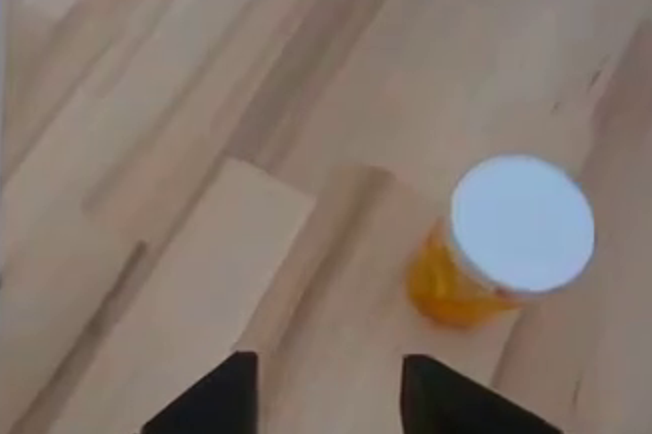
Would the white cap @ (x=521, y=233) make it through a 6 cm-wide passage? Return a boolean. True
